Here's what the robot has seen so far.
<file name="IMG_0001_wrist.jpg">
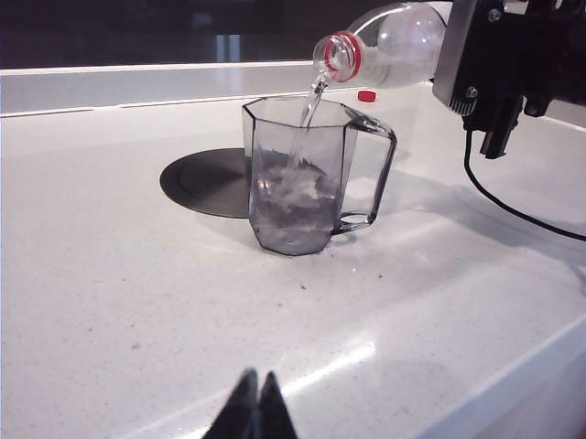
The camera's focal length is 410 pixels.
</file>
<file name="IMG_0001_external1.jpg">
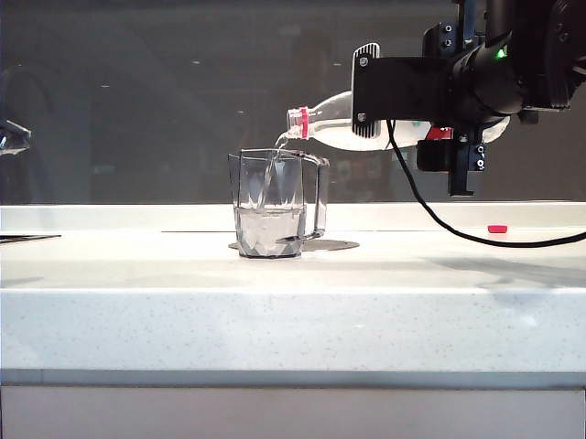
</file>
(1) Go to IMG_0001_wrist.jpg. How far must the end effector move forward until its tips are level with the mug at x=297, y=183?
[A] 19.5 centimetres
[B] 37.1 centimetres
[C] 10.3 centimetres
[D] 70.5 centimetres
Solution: [A]
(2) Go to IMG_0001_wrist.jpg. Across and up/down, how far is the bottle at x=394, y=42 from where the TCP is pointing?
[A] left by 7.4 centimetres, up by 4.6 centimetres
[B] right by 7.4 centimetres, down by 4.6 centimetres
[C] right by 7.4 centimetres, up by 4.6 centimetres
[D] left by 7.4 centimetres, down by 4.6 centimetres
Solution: [C]
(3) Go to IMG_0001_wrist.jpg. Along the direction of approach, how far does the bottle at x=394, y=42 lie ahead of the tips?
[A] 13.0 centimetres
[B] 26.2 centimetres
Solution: [B]
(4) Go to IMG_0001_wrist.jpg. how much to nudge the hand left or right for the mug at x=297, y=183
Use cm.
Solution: Right by 0.5 centimetres
